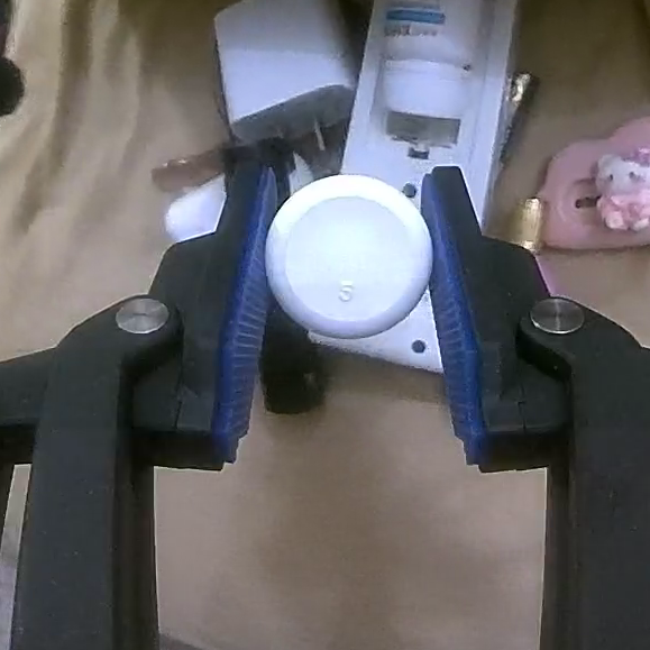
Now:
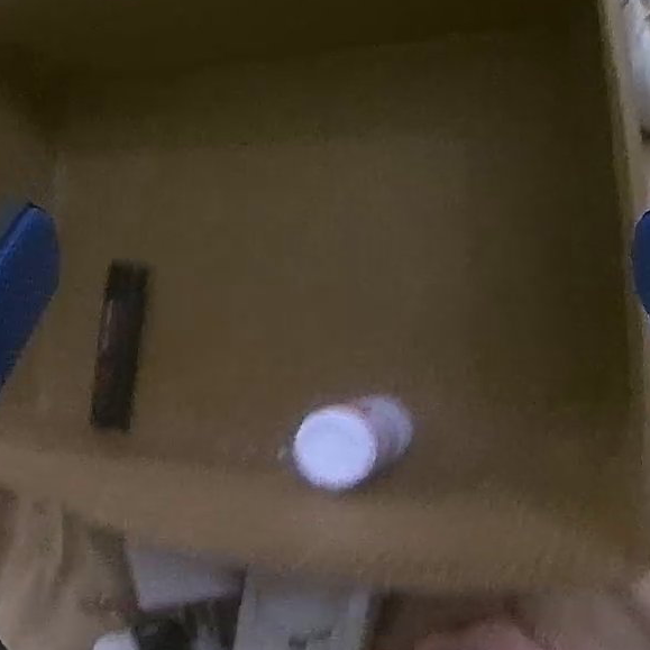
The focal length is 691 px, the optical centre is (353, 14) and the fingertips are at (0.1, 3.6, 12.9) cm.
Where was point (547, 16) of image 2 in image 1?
out of view
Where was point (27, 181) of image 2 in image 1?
out of view
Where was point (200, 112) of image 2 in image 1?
out of view
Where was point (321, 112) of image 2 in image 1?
out of view
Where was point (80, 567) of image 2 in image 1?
[155, 132]
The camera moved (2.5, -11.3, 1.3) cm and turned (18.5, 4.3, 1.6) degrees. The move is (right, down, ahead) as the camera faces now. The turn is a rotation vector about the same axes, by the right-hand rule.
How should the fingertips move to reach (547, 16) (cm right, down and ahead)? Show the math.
Match in image 1: out of view, so can't triangulate
Estimated depth ~ 25.8 cm
Right of the camera ~ 7.4 cm
Down from the camera ~ 0.1 cm
From the fingertips = (right, down, depth) - fingertips = (7.4, 0.1, 25.8) - (0.1, 3.6, 12.9) = (7.3, -3.5, 12.9) cm
Would closing now pinch that exact spot? no
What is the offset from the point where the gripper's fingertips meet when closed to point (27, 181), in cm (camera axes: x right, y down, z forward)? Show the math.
Match in image 1: out of view, so can't triangulate
Estimated depth ~ 30.8 cm
Right of the camera ~ -16.1 cm
Down from the camera ~ 8.2 cm
From the fingertips = (right, down, depth) - fingertips = (-16.1, 8.2, 30.8) - (0.1, 3.6, 12.9) = (-16.2, 4.6, 17.9) cm
Would closing now pinch that exact spot? no
